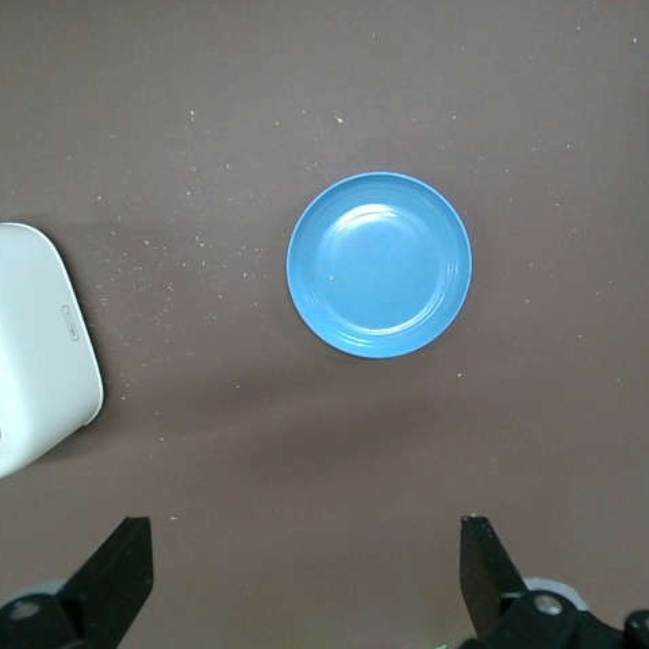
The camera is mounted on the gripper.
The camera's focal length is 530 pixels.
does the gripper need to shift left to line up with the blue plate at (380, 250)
No.

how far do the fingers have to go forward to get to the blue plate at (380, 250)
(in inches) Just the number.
16.5

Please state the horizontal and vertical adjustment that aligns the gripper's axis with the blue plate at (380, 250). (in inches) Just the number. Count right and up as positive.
[2.1, 4.4]

